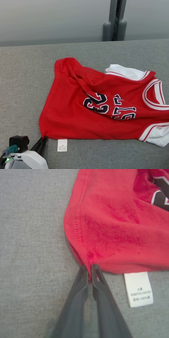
Give the 3D distance separating the white care label at pixel (139, 289) and the surface at (71, 222).
Approx. 9.5 cm

At what distance from the camera does the white care label at pixel (139, 289) appear?
Approx. 10.6 cm

If you stretched a string from the surface at (29, 270) straight to the surface at (144, 237), how long would it be?
Approx. 11.3 cm

Judging from the image, how far is the surface at (111, 184) from the surface at (9, 294)?
Approx. 15.8 cm

For this photo, is the surface at (9, 294) or the surface at (71, 222) closer to the camera?
The surface at (9, 294)

From the camera's point of view, is the surface at (29, 270) or the surface at (111, 184) farther away?
The surface at (111, 184)

